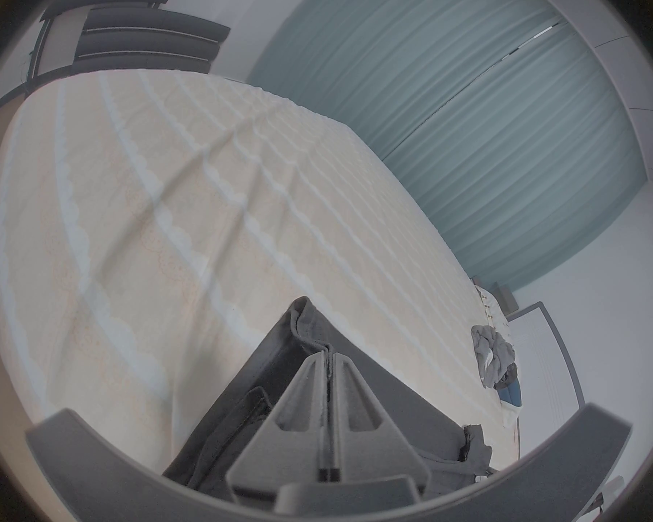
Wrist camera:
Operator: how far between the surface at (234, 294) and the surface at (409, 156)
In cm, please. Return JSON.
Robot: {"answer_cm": 158.1}
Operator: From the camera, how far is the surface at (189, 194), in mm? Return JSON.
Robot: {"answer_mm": 152}
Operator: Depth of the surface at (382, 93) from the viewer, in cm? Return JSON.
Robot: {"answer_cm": 111.2}
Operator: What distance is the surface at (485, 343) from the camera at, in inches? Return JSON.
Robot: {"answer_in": 19.6}
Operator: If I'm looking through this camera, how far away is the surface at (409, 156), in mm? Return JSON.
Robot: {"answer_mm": 1273}
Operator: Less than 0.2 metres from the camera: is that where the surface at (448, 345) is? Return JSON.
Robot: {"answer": false}
